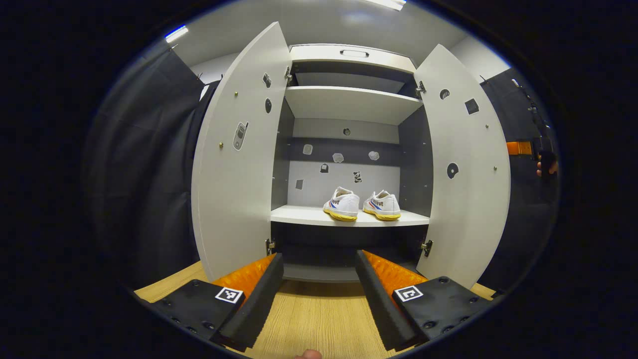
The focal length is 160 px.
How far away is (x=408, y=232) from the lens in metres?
0.51

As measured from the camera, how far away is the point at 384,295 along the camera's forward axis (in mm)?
67

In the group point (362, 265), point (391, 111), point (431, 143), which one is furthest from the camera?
point (391, 111)

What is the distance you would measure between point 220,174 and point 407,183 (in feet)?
2.08

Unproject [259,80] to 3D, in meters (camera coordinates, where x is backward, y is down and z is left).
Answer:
(-0.255, -0.246, 0.123)

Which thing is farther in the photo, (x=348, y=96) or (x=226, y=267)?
(x=348, y=96)

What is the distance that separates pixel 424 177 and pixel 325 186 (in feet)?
1.32

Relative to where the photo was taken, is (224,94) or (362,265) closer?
(362,265)

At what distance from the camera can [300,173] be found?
0.68 meters

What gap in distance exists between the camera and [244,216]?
0.27 meters

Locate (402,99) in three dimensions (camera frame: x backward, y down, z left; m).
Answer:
(-0.436, -0.332, -0.300)

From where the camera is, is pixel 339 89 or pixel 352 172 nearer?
pixel 339 89

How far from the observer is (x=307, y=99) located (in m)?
0.51

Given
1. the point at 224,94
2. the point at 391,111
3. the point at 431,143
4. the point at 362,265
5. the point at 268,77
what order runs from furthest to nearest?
the point at 391,111
the point at 431,143
the point at 268,77
the point at 224,94
the point at 362,265

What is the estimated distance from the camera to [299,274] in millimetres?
434

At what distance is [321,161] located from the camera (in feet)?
2.21

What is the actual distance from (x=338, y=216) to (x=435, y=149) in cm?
36.8

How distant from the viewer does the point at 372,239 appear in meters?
0.67

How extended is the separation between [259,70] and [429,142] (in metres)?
0.53

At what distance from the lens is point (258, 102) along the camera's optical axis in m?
0.28

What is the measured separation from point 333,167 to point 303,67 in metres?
0.51

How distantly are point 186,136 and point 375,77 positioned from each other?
110.9 centimetres

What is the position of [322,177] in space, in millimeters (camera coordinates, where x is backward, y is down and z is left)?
(-679, -25, -19)
